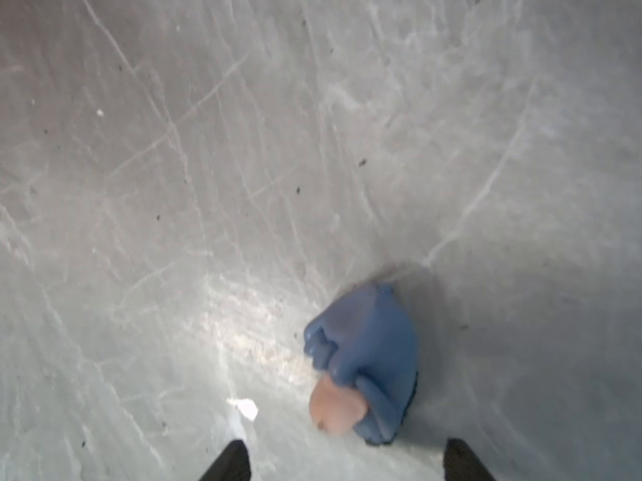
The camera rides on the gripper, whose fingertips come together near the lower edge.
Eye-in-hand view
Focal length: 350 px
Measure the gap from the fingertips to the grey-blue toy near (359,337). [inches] 1.2
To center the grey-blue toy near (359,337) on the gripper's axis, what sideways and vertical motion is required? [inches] 0.1 right, 1.1 up
